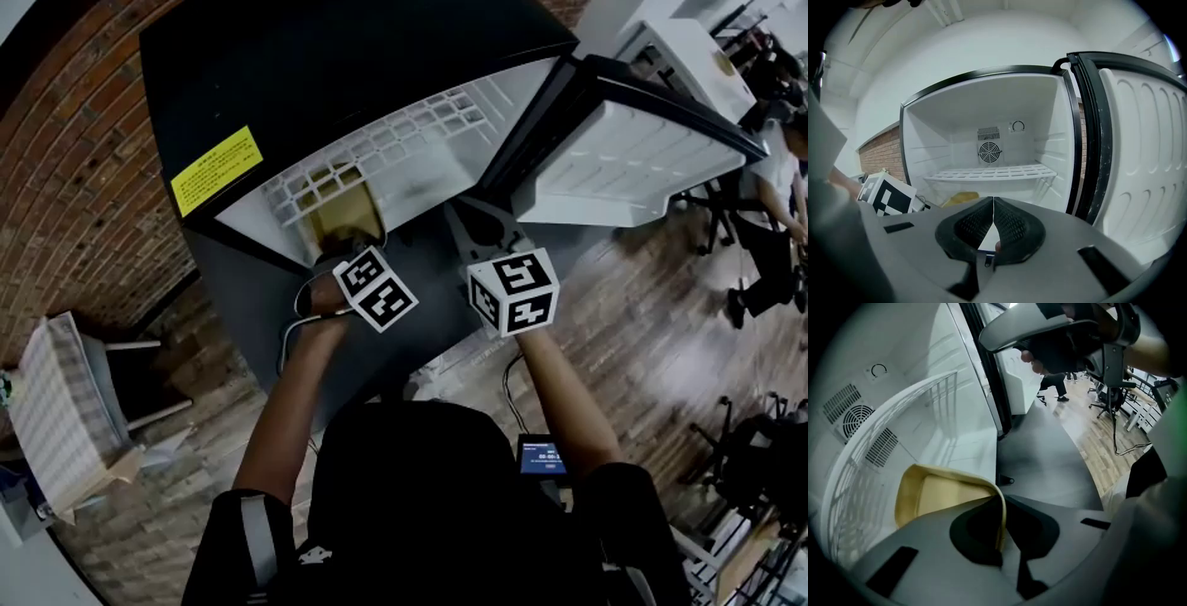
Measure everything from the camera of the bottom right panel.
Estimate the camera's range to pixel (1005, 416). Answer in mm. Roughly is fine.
295
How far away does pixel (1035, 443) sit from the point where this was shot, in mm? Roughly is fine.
309
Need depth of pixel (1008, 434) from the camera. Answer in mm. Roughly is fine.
373
